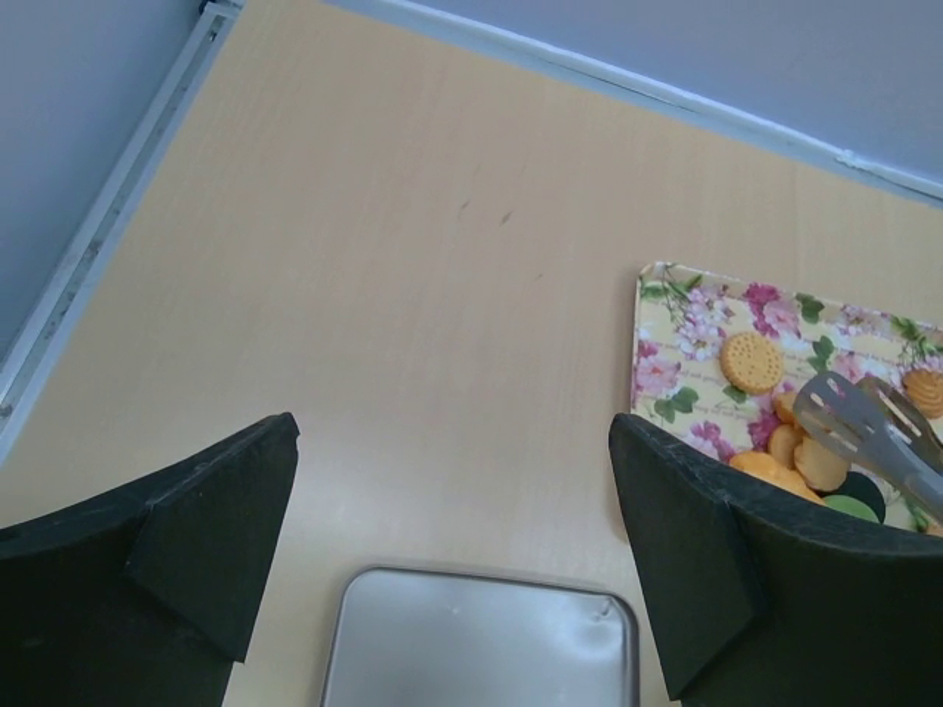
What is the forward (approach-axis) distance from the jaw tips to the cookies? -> Still 0.188 m.
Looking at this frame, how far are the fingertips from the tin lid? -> 0.243 m away.
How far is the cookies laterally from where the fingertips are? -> Roughly 0.214 m to the right.
